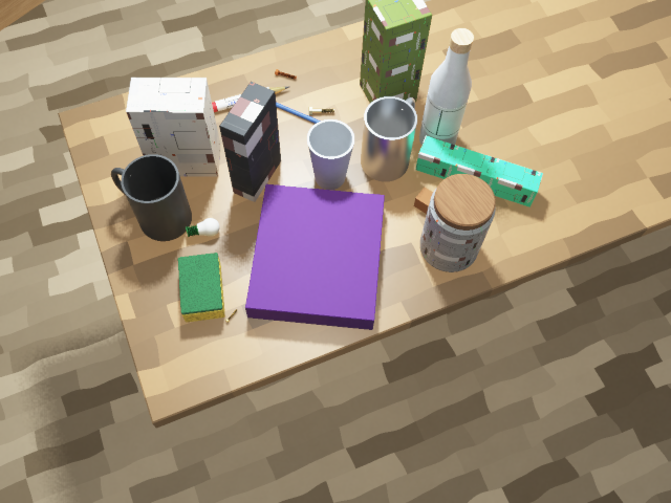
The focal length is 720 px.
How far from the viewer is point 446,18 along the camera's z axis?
1286mm

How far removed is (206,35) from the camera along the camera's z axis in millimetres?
2089

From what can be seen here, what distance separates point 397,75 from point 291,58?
21.9 cm

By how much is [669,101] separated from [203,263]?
0.816 metres

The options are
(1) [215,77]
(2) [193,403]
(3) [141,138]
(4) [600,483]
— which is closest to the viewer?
(2) [193,403]

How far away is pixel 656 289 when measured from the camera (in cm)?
175.1

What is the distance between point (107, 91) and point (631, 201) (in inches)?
56.69

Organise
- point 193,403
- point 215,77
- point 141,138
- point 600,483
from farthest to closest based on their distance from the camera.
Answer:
point 600,483, point 215,77, point 141,138, point 193,403

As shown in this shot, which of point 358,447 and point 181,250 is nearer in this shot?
point 181,250

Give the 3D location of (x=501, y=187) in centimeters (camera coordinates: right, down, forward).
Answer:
(25.2, -9.8, 109.5)

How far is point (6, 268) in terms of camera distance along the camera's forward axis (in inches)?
68.76

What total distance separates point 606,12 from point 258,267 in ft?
2.626

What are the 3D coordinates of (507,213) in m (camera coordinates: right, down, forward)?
(0.265, -0.059, 1.109)

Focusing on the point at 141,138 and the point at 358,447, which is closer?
the point at 141,138

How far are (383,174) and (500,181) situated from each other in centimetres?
17.7

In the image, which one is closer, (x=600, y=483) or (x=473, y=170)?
(x=473, y=170)

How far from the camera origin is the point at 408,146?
106.4 cm

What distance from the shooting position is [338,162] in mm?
1042

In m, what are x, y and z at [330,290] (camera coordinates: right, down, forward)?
(-0.007, 0.055, 1.004)

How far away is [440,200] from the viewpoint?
0.952 m

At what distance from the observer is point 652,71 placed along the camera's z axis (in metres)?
1.239

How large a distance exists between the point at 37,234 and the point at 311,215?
1017 millimetres

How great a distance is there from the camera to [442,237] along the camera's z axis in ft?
3.198
